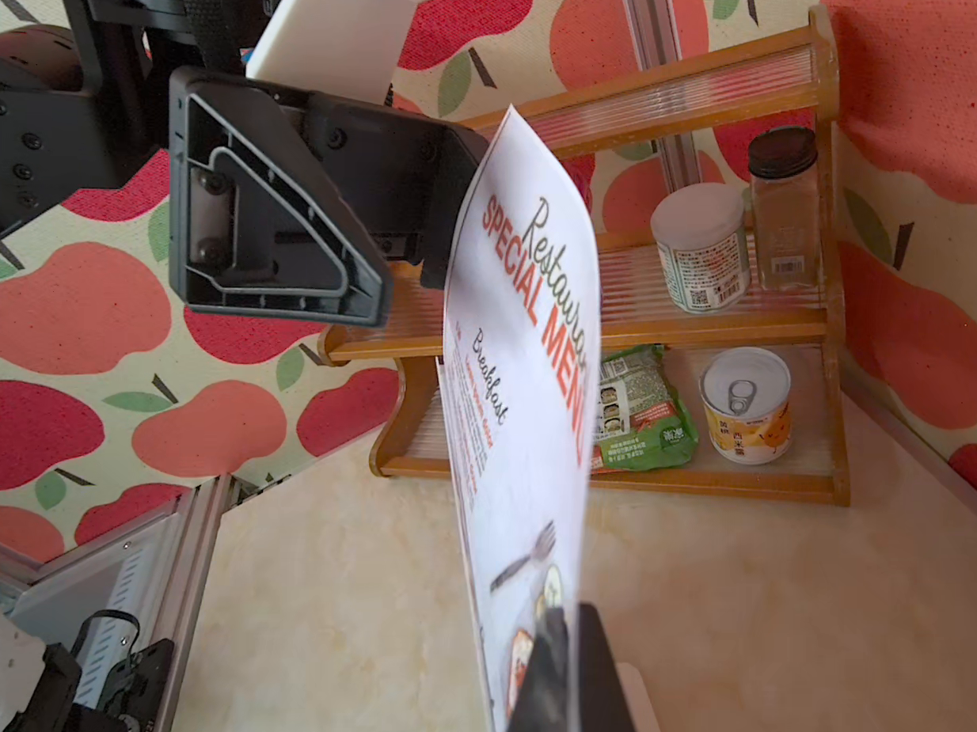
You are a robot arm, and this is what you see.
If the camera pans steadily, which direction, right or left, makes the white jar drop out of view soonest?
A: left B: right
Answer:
A
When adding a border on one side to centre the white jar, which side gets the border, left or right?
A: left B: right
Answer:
B
